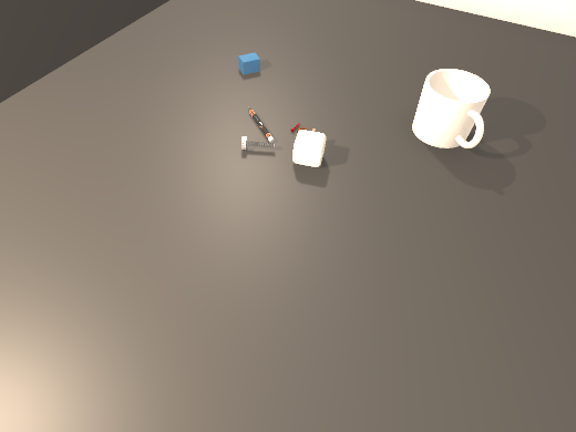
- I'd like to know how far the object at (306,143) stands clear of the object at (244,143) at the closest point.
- 3.1 cm
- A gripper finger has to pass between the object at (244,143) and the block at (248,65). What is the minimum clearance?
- 19.3 cm
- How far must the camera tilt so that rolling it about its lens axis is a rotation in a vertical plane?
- 49 degrees
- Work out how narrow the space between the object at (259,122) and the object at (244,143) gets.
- 1.0 cm
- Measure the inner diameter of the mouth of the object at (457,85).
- 8.0 cm
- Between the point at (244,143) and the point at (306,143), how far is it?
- 9.4 cm
